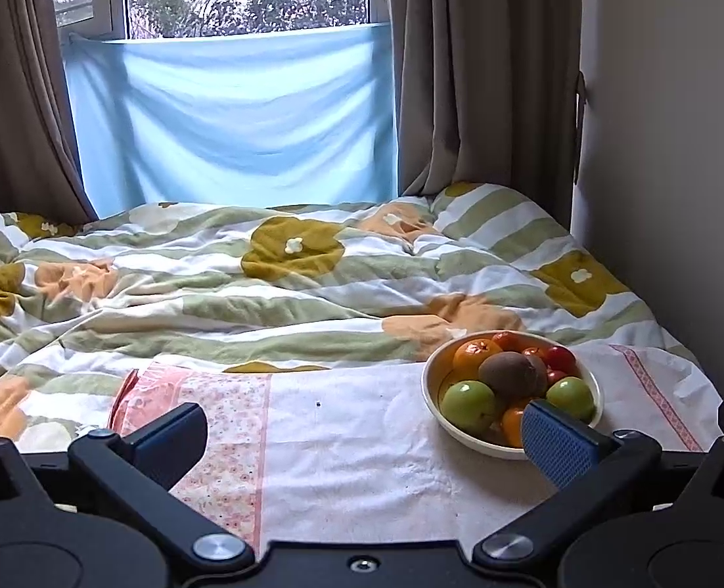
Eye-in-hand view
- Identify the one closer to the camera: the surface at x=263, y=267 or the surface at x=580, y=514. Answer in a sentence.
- The surface at x=580, y=514 is closer.
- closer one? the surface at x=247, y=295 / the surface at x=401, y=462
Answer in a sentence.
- The closer one is the surface at x=401, y=462.
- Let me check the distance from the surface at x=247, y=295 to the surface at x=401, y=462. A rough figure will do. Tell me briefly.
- Around 0.66m, point to point.
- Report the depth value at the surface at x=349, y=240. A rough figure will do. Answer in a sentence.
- I'd say 1.14m.
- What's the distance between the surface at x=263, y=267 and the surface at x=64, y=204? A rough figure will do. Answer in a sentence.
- The distance is about 0.90m.
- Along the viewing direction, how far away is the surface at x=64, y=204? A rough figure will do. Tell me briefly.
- 1.45m or so.
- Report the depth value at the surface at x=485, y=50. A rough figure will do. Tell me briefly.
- 1.26m or so.
